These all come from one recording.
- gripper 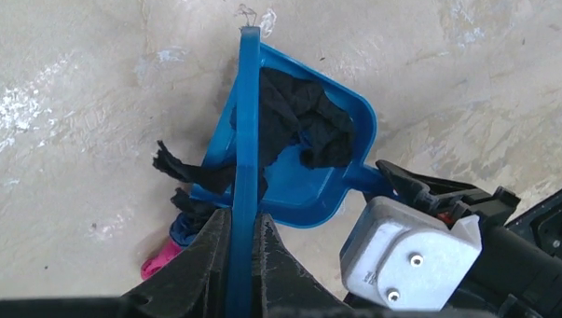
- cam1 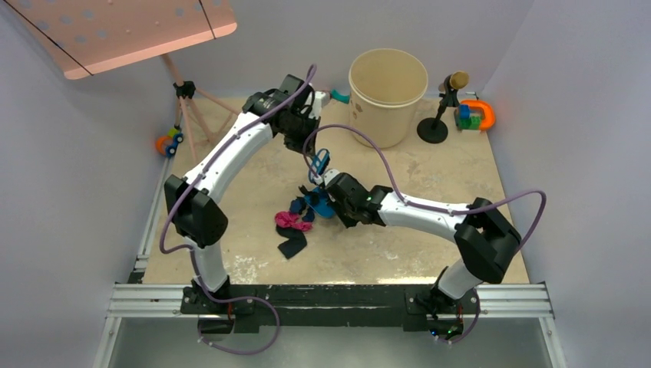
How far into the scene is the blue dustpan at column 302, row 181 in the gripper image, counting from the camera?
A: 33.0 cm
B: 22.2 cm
A
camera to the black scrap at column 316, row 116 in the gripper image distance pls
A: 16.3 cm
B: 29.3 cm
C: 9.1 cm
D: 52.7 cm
B
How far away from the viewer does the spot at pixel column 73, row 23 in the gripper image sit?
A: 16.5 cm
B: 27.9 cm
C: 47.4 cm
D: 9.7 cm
B
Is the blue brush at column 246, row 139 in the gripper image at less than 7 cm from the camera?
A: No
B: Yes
A
